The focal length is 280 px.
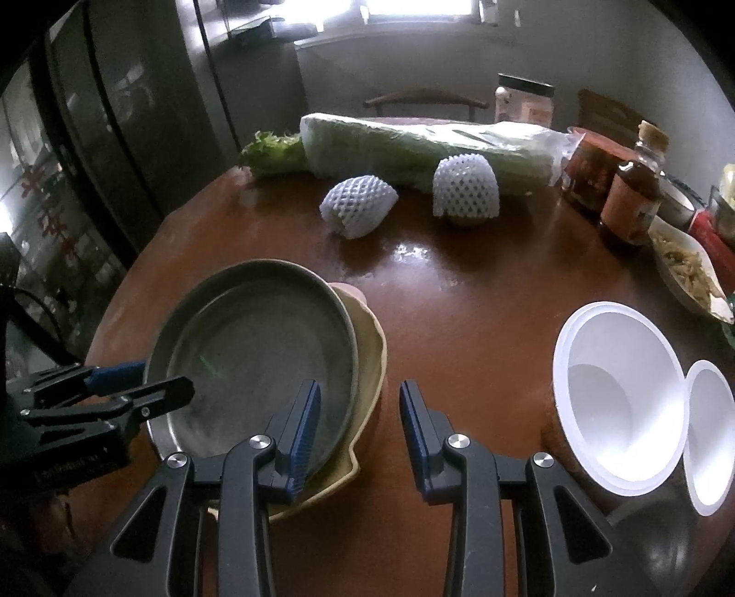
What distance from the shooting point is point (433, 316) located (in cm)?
19.6

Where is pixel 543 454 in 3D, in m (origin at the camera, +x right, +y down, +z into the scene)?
(0.056, 0.044, 0.067)

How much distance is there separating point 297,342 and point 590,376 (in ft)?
0.641

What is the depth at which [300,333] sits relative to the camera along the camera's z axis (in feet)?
0.521

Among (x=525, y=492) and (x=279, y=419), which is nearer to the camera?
(x=525, y=492)

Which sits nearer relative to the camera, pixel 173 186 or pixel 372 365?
pixel 372 365

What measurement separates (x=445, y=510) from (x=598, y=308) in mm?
140

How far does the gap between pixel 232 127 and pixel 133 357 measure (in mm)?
775

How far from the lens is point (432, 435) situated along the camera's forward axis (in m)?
0.083

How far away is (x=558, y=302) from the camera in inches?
7.46

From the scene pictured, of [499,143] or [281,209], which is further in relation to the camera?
[281,209]

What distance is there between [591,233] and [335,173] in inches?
12.29

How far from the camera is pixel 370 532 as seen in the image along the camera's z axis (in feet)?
0.389

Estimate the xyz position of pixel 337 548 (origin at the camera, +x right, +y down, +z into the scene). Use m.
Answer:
(-0.013, 0.126, 0.114)

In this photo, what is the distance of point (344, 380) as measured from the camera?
0.136 meters

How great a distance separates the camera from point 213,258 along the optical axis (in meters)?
0.271

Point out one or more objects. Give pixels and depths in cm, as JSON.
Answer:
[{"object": "round metal pan", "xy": [257, 349], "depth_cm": 16.1}, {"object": "long bagged cabbage", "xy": [423, 147], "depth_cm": 23.4}, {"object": "cream plate", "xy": [368, 363], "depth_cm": 12.8}]

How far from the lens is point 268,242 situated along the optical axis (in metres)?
0.272
